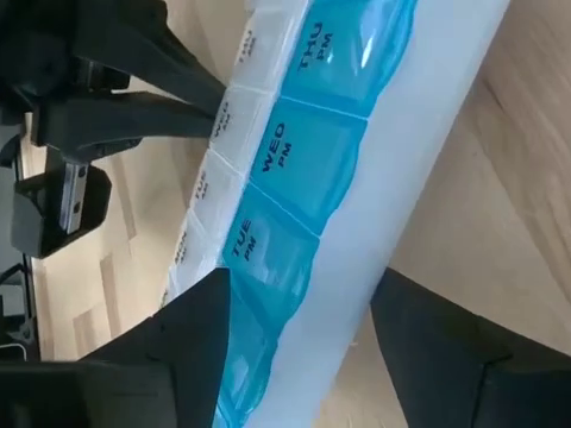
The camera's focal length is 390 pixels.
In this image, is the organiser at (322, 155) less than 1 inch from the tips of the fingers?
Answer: No.
